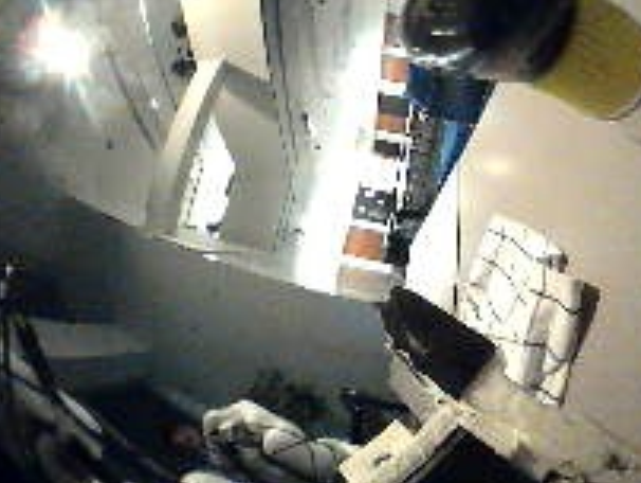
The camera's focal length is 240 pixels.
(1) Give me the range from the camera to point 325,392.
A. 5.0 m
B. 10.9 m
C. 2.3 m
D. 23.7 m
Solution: C
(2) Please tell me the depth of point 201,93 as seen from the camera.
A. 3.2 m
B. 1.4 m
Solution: A
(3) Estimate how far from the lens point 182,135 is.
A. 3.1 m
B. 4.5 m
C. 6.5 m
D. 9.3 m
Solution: A
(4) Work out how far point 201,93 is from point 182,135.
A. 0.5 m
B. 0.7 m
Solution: B
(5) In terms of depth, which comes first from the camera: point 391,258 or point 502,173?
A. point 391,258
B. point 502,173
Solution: B
